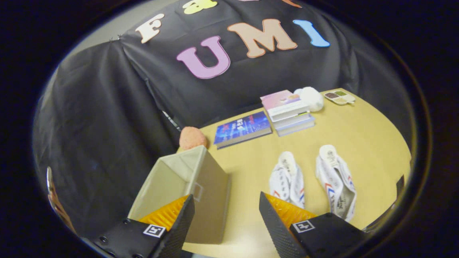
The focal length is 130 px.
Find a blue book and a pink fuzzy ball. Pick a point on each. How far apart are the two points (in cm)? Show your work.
Blue book: at (241, 128), depth ≈ 57.9 cm
Pink fuzzy ball: at (193, 137), depth ≈ 62.2 cm
Difference across the image ≈ 23.5 cm
Depth difference = 62.2 − 57.9 = 4.3 cm
Total distance = √(difference across the image² + depth difference²) = √(23.5² + 4.3²) = 23.9 cm
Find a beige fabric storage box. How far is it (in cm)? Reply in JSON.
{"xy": [191, 190], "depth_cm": 23.5}
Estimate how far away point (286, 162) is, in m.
0.27
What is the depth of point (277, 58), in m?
0.58
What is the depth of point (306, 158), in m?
0.35
